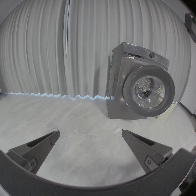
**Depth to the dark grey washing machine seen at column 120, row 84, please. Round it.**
60 cm or so.

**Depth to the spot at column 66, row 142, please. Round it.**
51 cm or so.

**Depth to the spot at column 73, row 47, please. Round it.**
79 cm or so.

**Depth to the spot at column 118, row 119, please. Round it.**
84 cm or so.

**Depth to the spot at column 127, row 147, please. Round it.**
52 cm or so.

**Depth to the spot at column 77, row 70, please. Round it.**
102 cm or so.

